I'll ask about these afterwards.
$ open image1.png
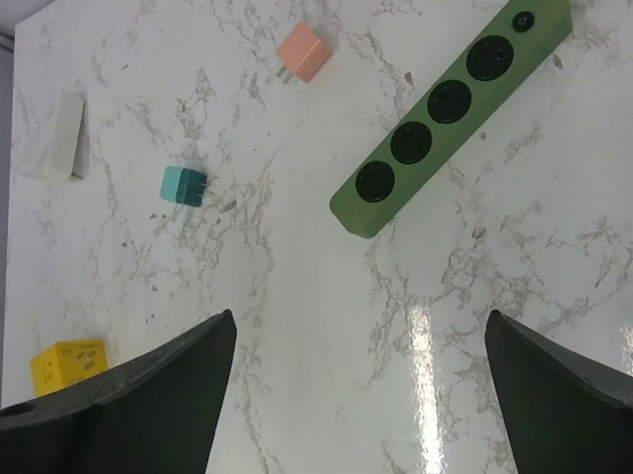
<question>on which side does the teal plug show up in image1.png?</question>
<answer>left</answer>
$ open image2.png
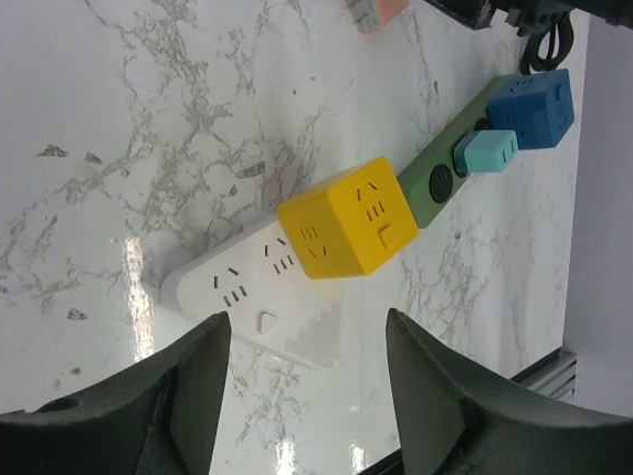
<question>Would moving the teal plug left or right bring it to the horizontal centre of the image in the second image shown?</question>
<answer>left</answer>
